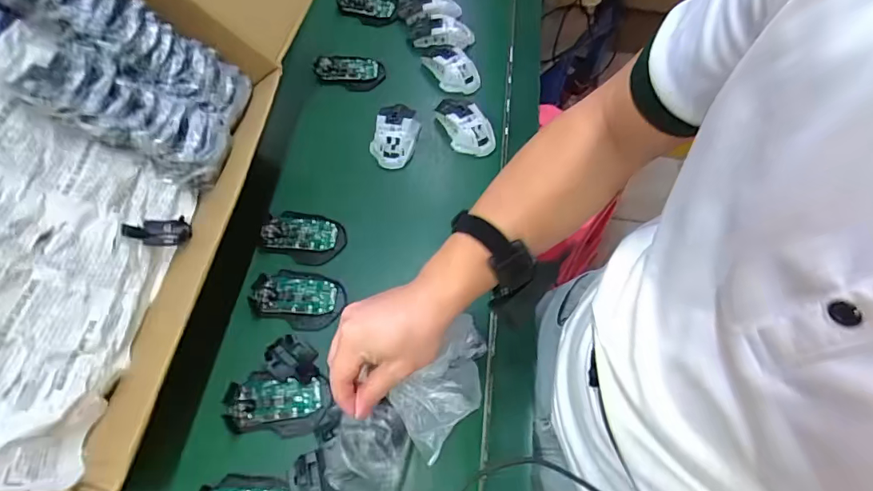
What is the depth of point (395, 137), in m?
0.714
